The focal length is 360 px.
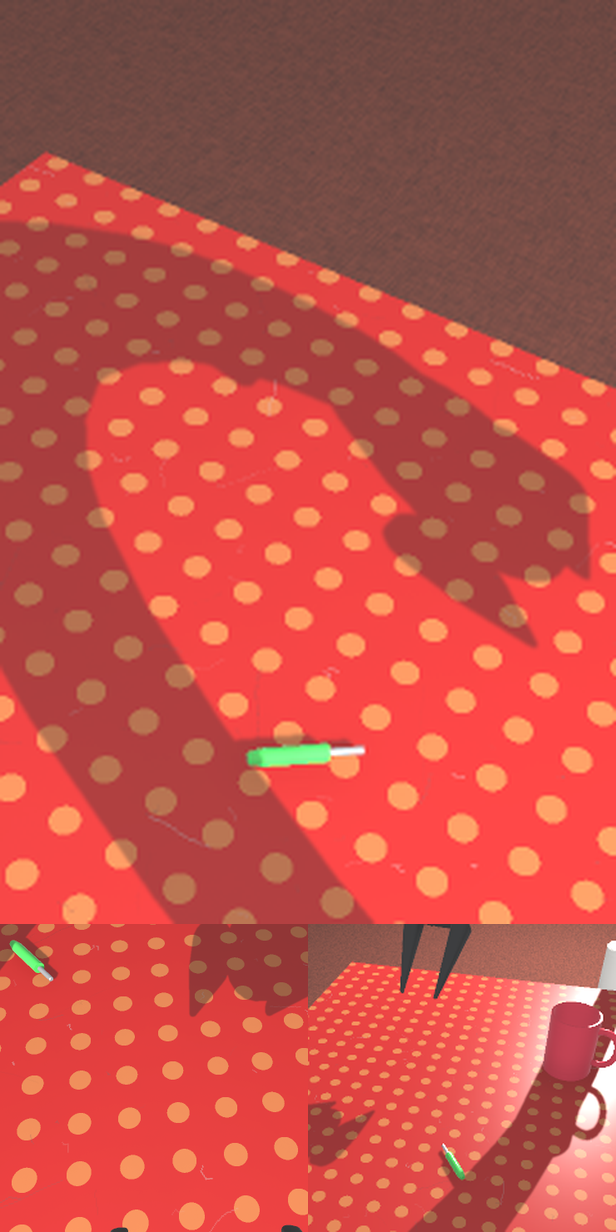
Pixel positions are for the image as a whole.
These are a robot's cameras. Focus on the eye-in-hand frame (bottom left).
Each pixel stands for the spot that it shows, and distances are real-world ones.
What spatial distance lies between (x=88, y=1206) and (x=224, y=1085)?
4.67 inches

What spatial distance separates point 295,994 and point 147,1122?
0.533 feet

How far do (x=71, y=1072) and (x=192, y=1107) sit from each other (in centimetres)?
9.1

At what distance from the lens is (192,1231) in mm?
208

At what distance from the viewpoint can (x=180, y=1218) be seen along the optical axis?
0.695 feet

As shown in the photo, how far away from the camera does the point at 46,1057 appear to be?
0.888 feet

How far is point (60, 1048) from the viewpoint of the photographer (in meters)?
0.274

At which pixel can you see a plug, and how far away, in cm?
(29, 959), 30.7 cm

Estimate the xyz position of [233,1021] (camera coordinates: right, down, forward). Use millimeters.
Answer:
(62, -44, 277)

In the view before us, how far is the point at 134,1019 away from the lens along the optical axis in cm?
28.3

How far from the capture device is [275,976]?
0.297 metres

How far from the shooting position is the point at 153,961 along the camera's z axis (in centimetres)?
31.2

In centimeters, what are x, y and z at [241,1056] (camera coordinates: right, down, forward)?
(6.5, -1.6, 26.2)

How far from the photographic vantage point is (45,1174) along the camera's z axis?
230 mm
